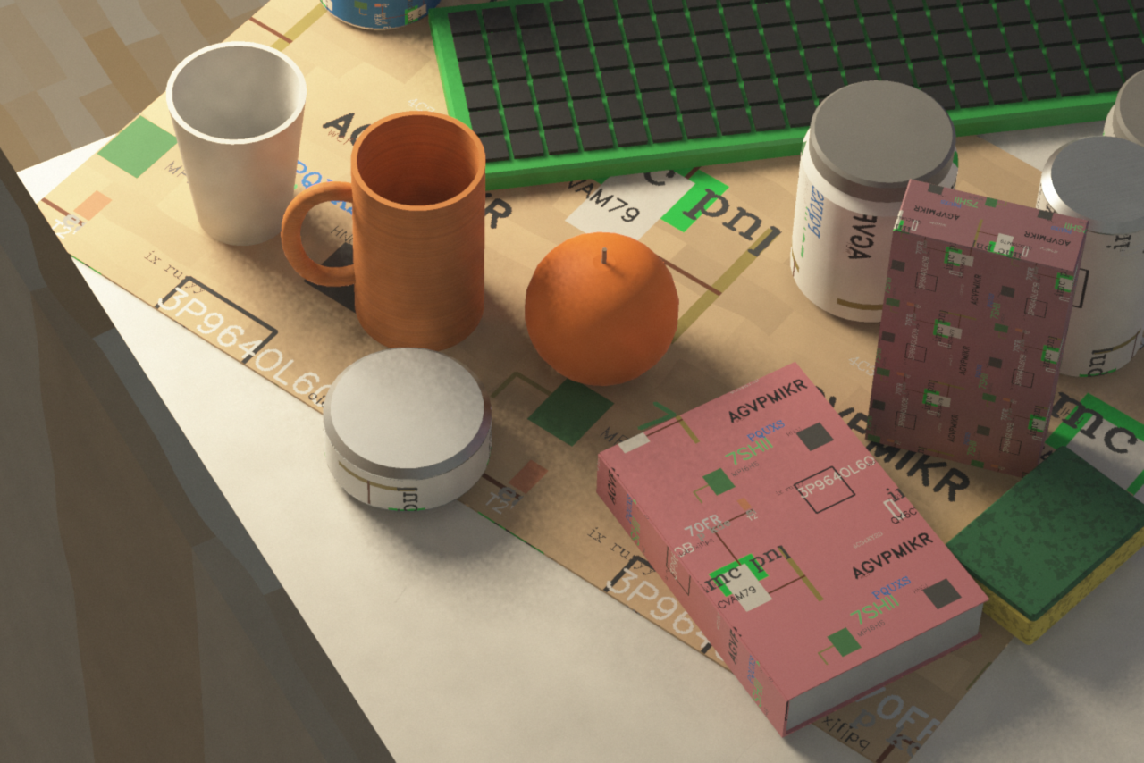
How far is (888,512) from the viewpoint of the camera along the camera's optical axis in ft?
6.215

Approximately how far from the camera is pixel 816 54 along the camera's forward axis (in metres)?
2.110

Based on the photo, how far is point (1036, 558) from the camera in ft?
6.184

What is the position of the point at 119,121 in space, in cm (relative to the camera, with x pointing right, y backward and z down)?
(-39.7, -336.1, -22.9)

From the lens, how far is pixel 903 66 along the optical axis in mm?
2106

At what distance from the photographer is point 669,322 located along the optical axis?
76.69 inches

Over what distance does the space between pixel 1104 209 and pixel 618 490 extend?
0.279 metres

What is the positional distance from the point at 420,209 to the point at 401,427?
110mm

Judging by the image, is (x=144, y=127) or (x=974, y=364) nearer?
(x=974, y=364)

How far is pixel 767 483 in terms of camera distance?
6.245ft

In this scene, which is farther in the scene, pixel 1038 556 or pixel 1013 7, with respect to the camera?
pixel 1013 7

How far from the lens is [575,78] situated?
2.095 m

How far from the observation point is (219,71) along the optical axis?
6.593ft

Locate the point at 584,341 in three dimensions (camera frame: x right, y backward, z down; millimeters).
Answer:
(7, -1932, -20)

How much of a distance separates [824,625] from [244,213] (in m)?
0.393

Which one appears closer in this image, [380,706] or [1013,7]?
[380,706]

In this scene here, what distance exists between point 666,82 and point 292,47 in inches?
8.28
